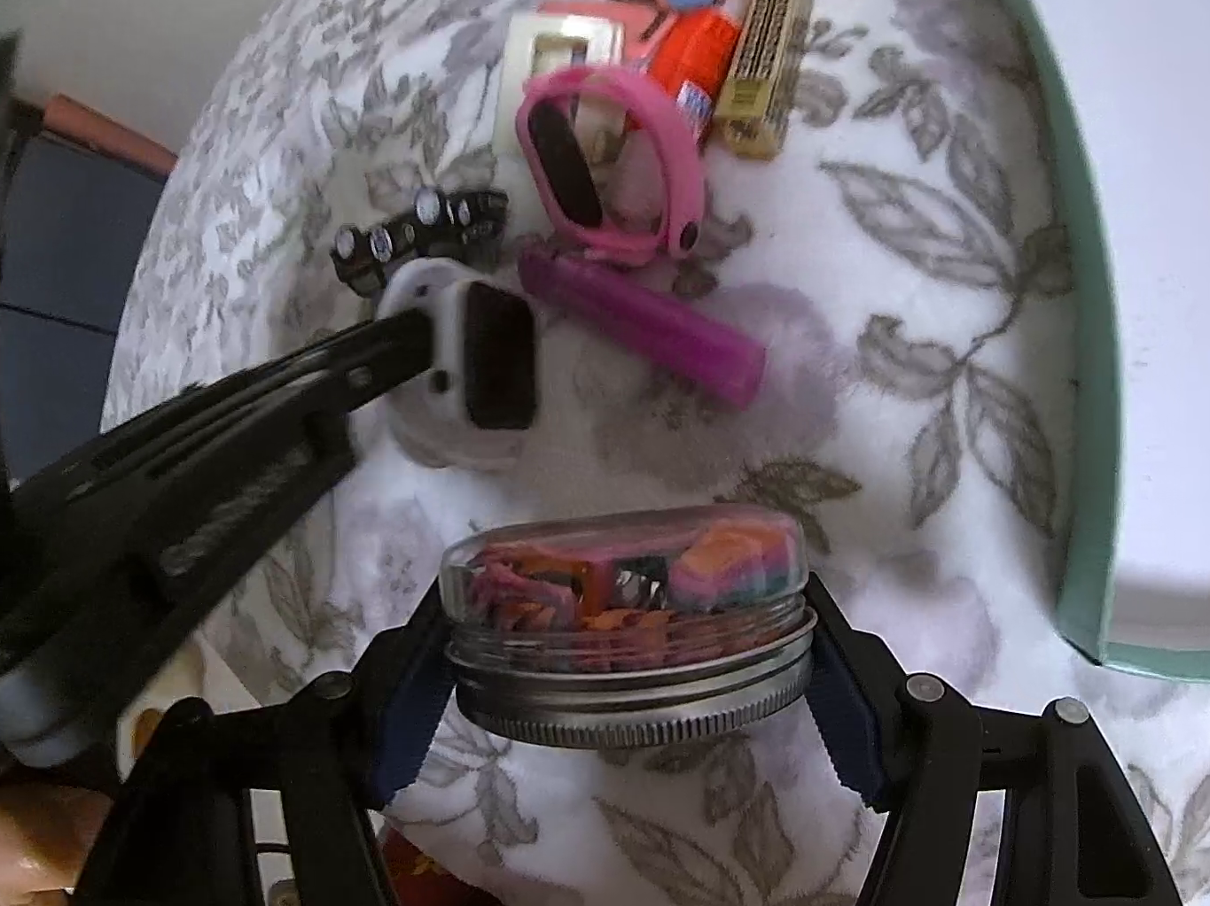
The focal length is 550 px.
**Question:** How wide does the hand have to open to take the purple pen at (703, 350), in centimetres? Tell me briefly.
**Answer:** roughly 1.6 centimeters

**Question:** Please tell me the depth of the purple pen at (703, 350) as seen from the camera. I need it in centimetres. Tell me briefly.
**Answer:** Around 12.9 centimeters.

